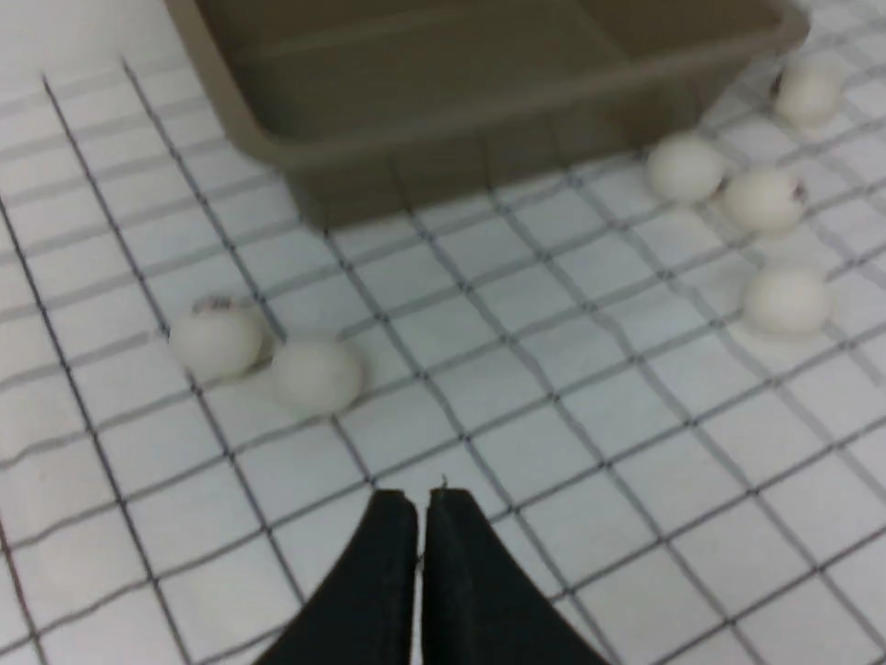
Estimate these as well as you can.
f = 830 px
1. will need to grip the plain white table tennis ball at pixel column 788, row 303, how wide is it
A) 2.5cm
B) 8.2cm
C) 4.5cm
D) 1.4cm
C)
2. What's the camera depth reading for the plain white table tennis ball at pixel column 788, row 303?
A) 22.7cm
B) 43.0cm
B)
